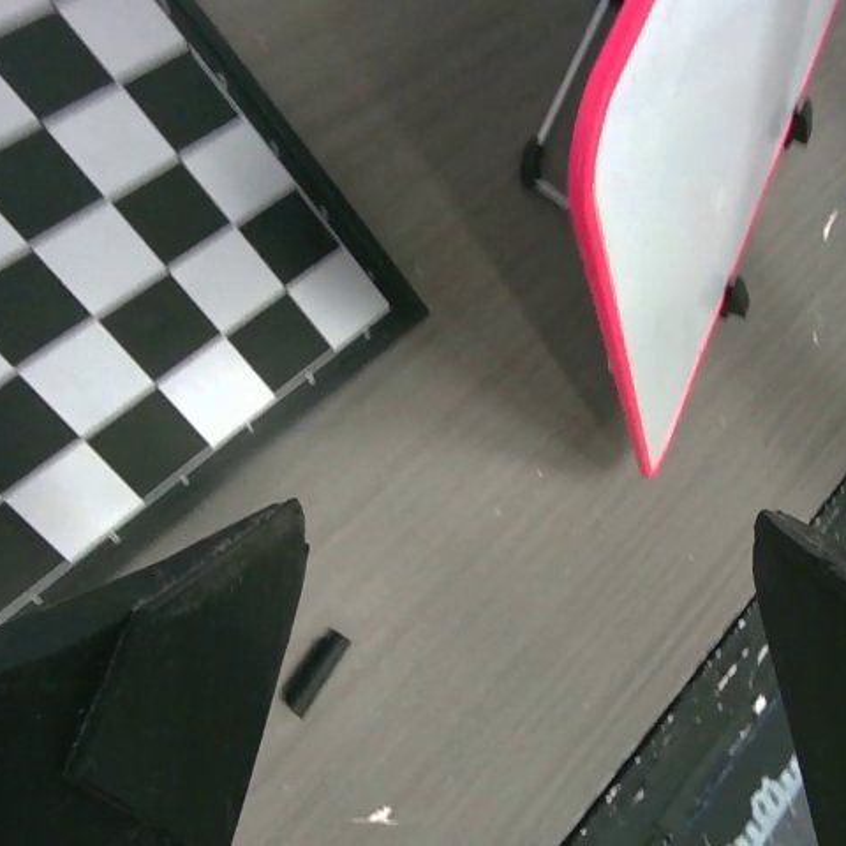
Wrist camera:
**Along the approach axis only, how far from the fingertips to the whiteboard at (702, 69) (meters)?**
roughly 0.168 meters

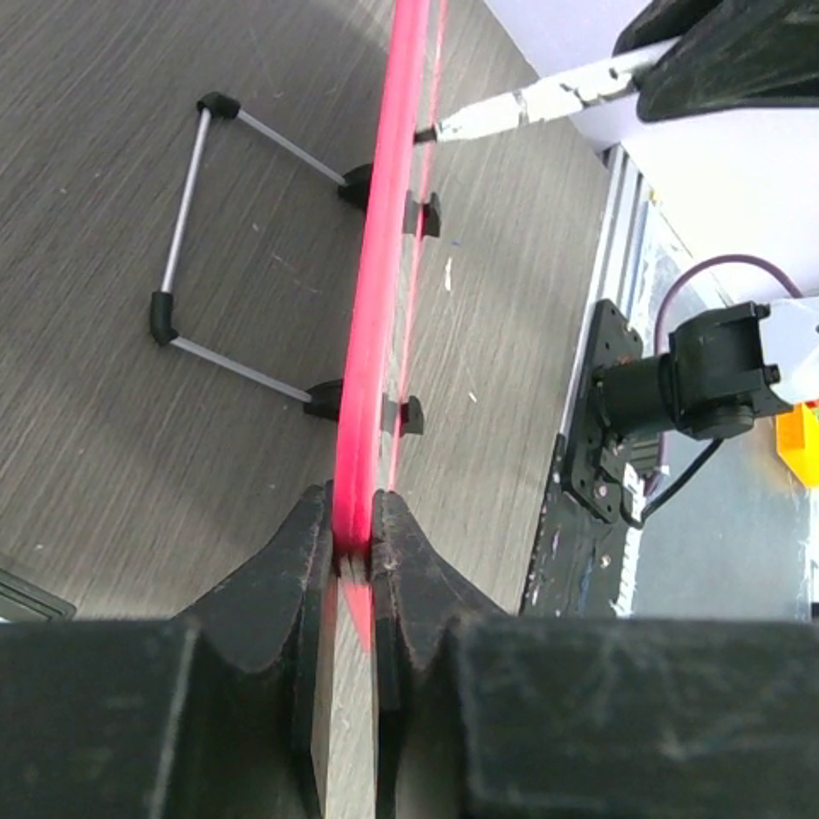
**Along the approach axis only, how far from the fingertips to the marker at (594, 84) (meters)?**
roughly 0.099 meters

